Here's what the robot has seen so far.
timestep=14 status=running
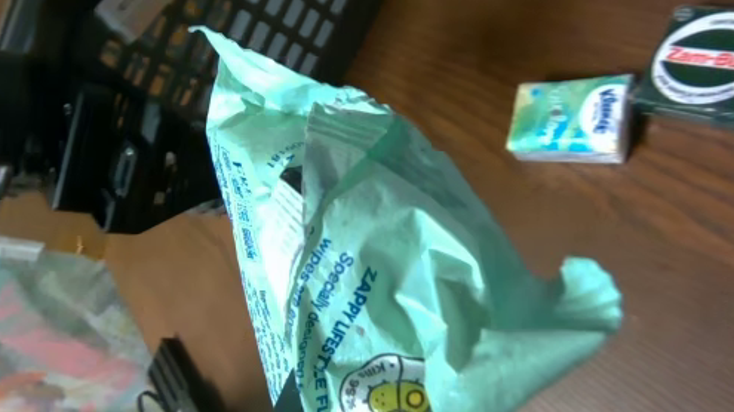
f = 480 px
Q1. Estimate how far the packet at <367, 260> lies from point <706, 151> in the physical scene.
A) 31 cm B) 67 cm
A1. A

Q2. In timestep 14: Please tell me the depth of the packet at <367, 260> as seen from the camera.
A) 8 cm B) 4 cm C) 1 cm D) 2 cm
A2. A

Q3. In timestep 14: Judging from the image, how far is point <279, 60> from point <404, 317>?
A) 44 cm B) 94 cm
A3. A

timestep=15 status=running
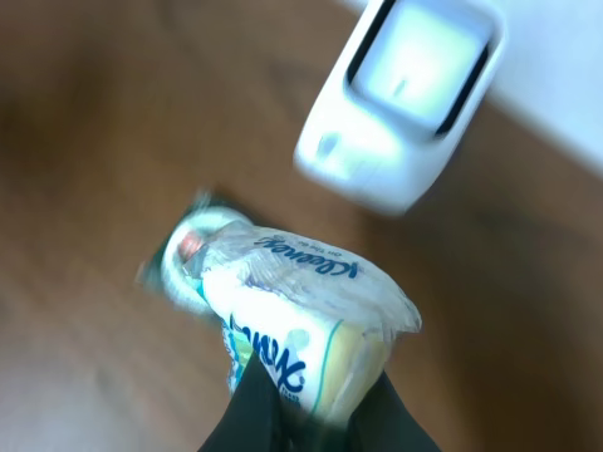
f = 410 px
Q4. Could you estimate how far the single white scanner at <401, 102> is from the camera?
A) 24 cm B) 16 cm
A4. A

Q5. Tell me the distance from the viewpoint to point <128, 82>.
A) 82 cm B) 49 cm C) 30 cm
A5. C

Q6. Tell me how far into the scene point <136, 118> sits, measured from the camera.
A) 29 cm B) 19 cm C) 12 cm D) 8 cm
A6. A

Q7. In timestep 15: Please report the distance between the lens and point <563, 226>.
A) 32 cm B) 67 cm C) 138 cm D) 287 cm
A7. A

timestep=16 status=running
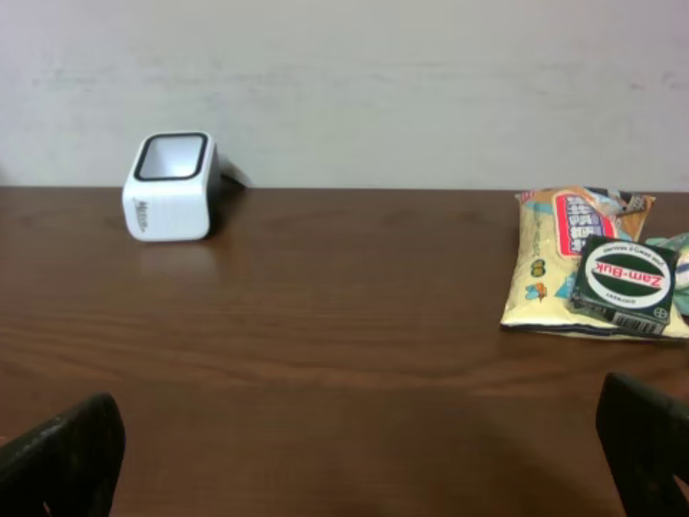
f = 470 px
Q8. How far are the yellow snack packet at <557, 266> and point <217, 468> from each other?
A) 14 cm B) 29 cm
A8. B

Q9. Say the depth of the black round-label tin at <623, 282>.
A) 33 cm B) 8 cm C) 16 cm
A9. A

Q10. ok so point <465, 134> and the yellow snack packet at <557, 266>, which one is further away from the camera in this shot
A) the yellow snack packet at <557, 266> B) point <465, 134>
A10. B

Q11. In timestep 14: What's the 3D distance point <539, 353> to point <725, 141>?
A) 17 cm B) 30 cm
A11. B

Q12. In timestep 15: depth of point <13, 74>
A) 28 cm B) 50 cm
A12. A

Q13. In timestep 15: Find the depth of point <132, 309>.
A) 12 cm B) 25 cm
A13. B

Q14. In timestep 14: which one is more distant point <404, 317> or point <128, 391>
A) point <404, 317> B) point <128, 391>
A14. B

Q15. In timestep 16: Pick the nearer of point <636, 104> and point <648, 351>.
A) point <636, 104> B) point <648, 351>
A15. B

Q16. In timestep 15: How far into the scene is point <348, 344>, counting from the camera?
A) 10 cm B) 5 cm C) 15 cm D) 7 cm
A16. D

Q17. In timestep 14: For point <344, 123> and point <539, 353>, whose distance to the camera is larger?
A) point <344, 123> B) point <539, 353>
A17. A

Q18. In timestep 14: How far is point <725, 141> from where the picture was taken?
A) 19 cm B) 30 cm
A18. B

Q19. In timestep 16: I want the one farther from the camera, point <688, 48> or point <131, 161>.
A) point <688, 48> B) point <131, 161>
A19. B

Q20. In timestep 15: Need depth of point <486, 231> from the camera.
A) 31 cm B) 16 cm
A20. A

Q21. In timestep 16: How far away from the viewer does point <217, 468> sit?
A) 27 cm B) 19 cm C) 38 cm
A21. A

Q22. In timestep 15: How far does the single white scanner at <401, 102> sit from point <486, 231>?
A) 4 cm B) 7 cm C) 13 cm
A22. C

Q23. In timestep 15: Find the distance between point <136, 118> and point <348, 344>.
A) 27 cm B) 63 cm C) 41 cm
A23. A

